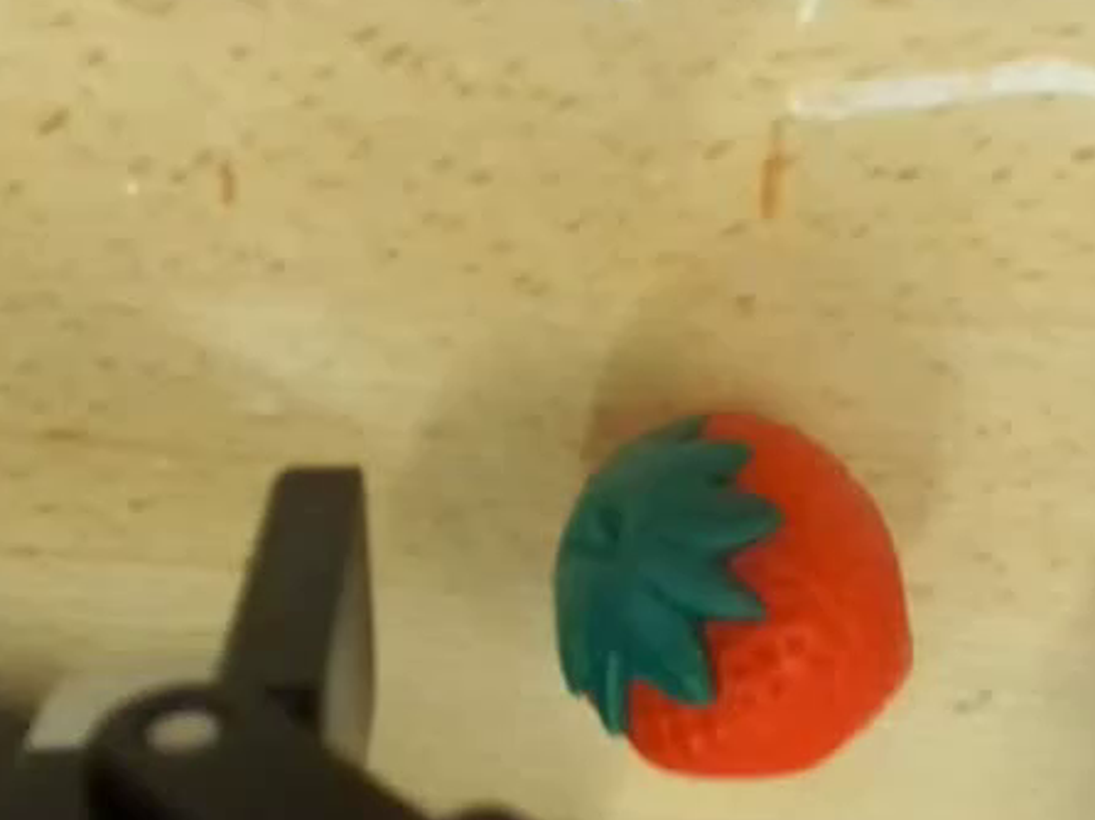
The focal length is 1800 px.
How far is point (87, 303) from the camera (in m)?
0.227
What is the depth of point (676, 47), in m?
0.212
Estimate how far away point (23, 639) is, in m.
0.253
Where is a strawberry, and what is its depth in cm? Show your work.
Pixel: (735, 642)
Edge pixels: (703, 419), (754, 776)
Apparent span = sqrt((754 - 703)^2 + (776 - 419)^2) = 361 px
True span: about 4.3 cm
Depth = focal length * true span / apparent span = 1800 * 4.3 / 361 = 21.4 cm
